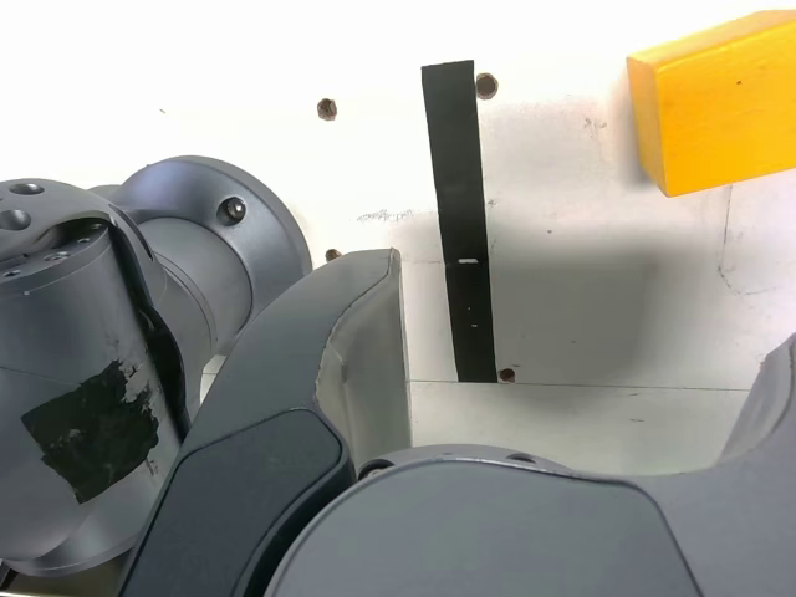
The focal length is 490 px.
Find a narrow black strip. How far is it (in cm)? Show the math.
Location: (457, 213)
Edge pixels: (446, 64), (473, 381)
Apparent size = √((473 − 446)² + (381 − 64)²) = 318 px
True size ≈ 14.8 cm
Distance = focal length × true size / apparent size = 490 × 14.8 / 318 = 22.8 cm
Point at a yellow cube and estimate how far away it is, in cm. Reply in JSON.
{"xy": [717, 100], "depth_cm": 13.4}
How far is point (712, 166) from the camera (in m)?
0.143
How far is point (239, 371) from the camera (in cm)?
8.3
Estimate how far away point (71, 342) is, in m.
0.135
